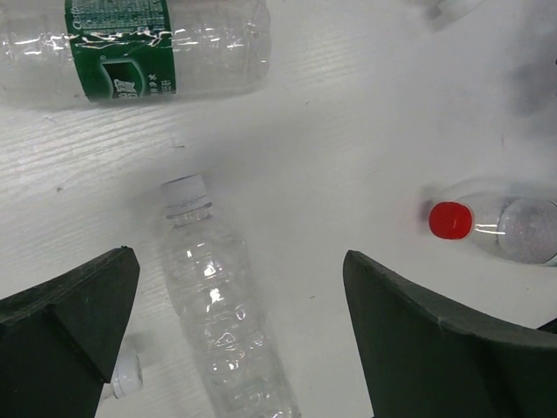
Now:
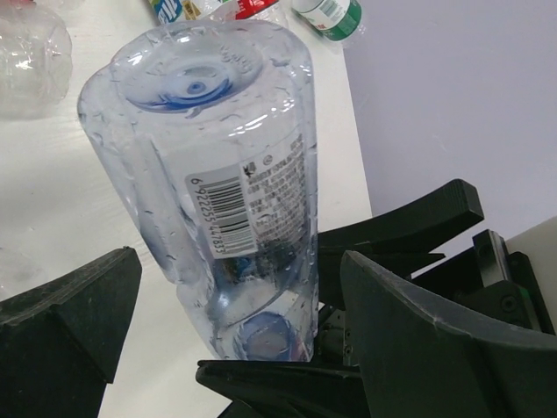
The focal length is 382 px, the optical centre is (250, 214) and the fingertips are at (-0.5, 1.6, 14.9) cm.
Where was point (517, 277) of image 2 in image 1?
out of view
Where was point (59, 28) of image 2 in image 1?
[259, 7]
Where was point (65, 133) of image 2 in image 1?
[271, 102]
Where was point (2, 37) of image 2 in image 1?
[208, 29]
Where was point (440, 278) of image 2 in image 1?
out of view
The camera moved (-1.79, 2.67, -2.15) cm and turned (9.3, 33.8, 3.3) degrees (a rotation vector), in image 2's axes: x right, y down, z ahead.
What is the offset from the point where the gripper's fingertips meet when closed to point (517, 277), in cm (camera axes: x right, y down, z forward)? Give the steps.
In image 1: out of view, so can't triangulate
Depth: about 15.2 cm
Right of the camera = (x - centre x) * depth / focal length = (517 - 250) * 15.2 / 382 = 10.6 cm
Down from the camera = (y - centre y) * depth / focal length = (277 - 214) * 15.2 / 382 = 2.5 cm
Offset = (right, down, depth) - fingertips = (10.6, 2.5, 15.2) - (-0.5, 1.6, 14.9) = (11.1, 0.9, 0.3) cm
Is that point where the fingertips would close? no
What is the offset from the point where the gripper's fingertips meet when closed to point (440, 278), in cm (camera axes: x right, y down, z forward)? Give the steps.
In image 1: out of view, so can't triangulate
Depth: about 18.7 cm
Right of the camera = (x - centre x) * depth / focal length = (440 - 250) * 18.7 / 382 = 9.3 cm
Down from the camera = (y - centre y) * depth / focal length = (278 - 214) * 18.7 / 382 = 3.1 cm
Offset = (right, down, depth) - fingertips = (9.3, 3.1, 18.7) - (-0.5, 1.6, 14.9) = (9.8, 1.5, 3.8) cm
Is that point where the fingertips would close? no
